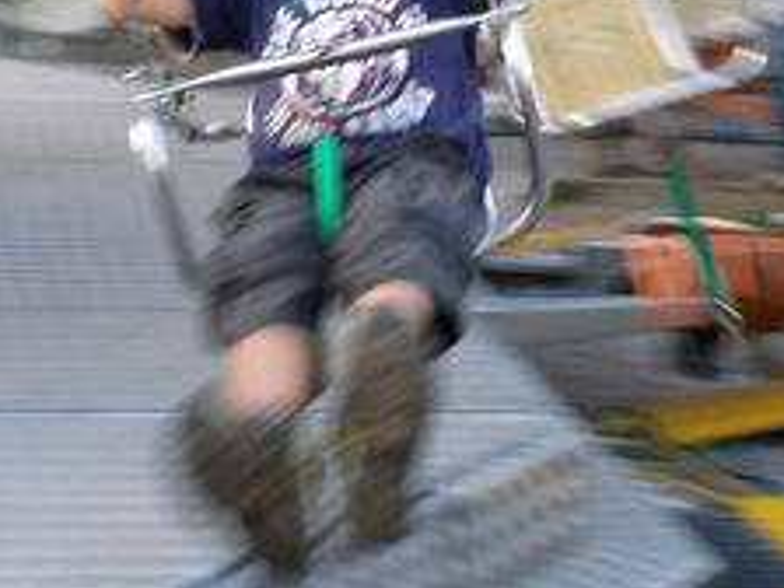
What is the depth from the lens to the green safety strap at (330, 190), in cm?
279.9
